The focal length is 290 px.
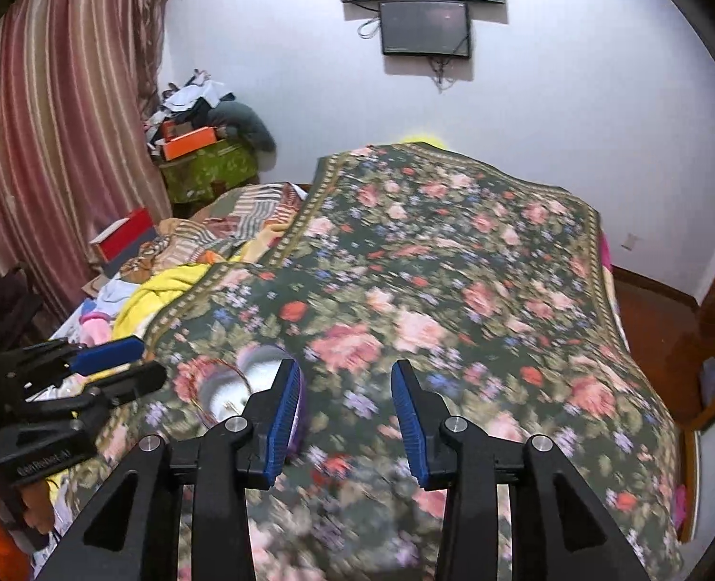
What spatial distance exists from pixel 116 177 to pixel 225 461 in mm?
1906

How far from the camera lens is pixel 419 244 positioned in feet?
1.690

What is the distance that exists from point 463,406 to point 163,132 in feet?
6.015

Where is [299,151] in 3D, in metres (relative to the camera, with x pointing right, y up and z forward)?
(-0.329, 0.813, 1.555)

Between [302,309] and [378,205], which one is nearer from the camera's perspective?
[302,309]

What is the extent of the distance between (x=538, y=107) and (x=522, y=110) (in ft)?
0.278

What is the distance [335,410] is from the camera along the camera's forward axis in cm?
23.9

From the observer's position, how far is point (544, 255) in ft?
1.795

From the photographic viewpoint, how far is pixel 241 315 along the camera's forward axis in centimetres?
33.5

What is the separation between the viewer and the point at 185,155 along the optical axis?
1.236 m

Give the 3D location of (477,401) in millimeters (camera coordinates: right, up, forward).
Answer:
(105, -95, 228)

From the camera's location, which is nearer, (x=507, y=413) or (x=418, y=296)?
(x=507, y=413)

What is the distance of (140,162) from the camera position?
1267 mm

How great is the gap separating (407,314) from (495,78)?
1.302m

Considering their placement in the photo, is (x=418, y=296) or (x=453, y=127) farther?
(x=453, y=127)

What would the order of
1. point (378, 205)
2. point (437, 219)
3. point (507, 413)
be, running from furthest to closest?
point (378, 205) > point (437, 219) > point (507, 413)

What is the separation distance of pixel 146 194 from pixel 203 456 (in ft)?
6.212

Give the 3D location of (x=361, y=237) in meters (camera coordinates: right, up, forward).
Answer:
(0.008, 0.103, 0.572)

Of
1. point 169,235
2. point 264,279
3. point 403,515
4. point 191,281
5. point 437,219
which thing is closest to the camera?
point 403,515

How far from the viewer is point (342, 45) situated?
107.4 centimetres

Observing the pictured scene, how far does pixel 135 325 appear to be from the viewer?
0.371m

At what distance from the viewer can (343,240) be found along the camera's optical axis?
0.557 m

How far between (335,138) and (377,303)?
1407mm
